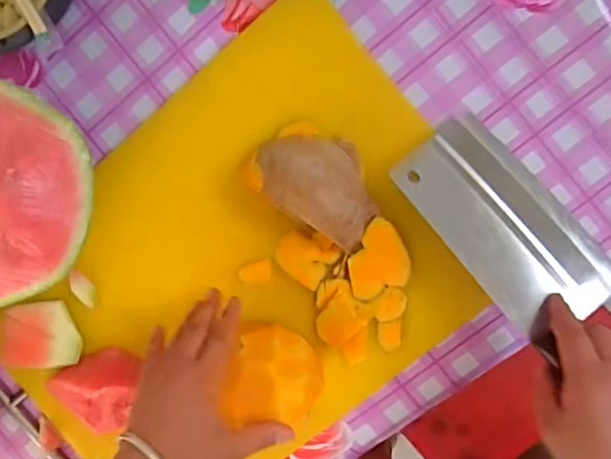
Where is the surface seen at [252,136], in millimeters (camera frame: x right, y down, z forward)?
(-49, -88, 512)

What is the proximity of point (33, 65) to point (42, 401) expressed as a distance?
13.22 inches

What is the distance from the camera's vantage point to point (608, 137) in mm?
486

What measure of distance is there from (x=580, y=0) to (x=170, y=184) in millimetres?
409

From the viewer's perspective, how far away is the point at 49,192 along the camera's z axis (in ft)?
1.487

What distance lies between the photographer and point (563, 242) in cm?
45.1

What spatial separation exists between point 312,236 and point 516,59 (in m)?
0.243

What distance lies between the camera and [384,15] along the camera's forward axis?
494 mm

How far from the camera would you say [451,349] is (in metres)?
0.519

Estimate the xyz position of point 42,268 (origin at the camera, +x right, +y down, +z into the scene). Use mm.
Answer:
(-225, 33, 465)

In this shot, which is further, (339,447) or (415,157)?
(339,447)

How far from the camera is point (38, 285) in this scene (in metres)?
0.471

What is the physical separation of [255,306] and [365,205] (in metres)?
0.144

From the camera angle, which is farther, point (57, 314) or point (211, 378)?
point (57, 314)

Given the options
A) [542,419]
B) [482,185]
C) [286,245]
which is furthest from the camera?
[286,245]

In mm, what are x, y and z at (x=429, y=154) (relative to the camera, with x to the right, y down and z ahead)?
(108, -65, 473)

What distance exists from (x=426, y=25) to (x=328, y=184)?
0.173 meters

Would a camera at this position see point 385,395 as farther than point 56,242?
Yes

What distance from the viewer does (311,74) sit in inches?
19.07

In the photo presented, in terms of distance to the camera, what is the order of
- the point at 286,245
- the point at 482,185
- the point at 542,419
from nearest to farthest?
the point at 542,419 → the point at 482,185 → the point at 286,245

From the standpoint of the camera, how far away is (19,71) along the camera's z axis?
530mm

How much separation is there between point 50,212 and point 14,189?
0.032 m

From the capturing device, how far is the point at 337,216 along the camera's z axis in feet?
1.523
